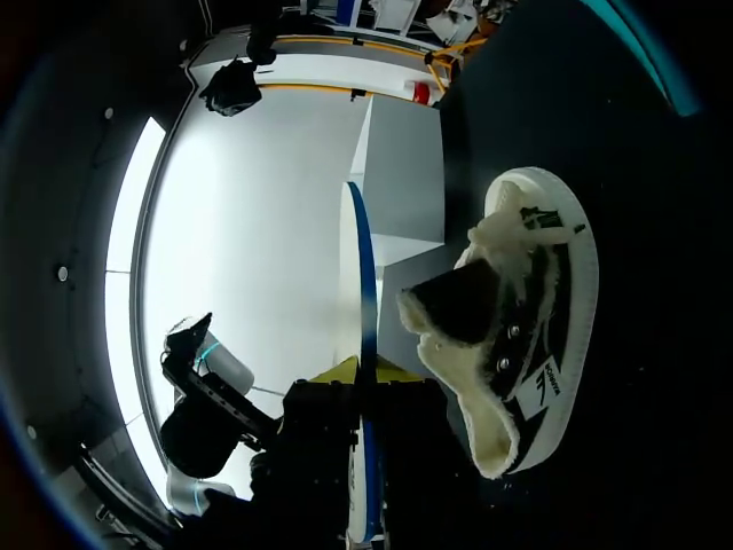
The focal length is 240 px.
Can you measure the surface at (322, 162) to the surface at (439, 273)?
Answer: About 62.8 inches
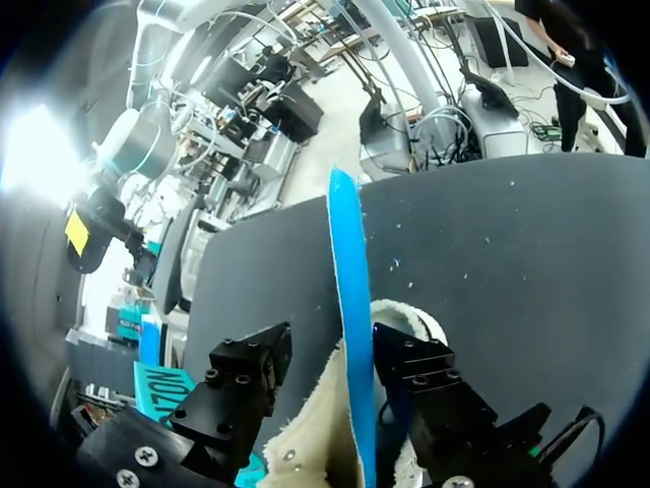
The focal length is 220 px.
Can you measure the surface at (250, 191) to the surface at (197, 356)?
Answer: About 77.2 inches
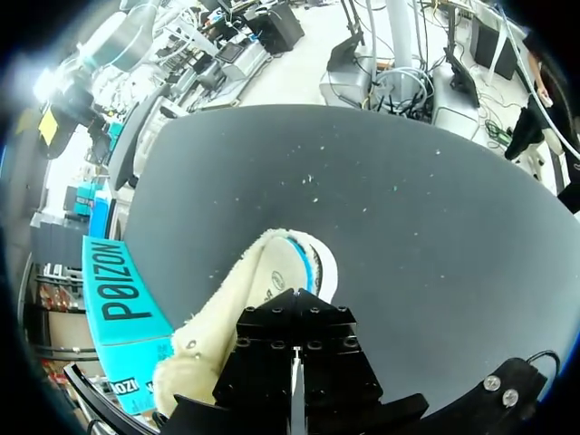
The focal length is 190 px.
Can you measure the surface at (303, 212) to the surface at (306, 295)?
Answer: About 4.1 inches
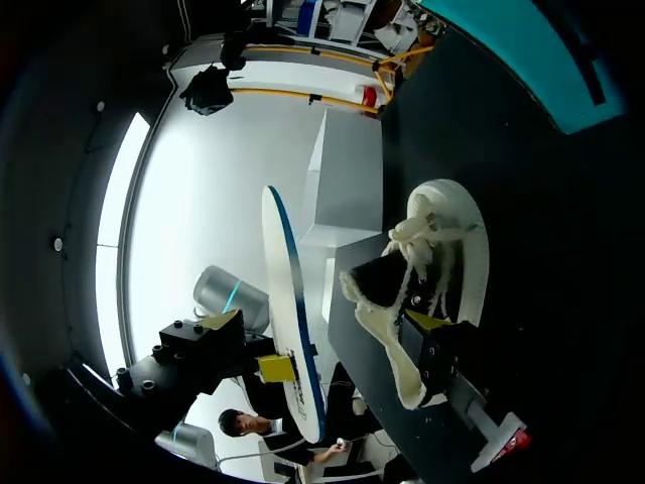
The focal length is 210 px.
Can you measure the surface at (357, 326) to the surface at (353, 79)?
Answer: About 89.3 inches
